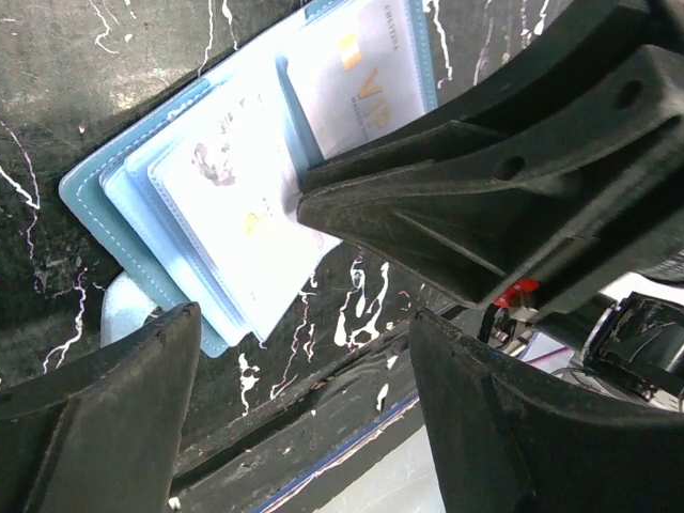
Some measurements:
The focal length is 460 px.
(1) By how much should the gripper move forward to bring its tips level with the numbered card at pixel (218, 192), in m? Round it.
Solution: 0.03 meters
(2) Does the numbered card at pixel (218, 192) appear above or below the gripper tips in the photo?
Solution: above
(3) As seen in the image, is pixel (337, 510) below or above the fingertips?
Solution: below
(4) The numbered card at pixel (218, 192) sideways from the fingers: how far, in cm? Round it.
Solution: 3 centimeters left
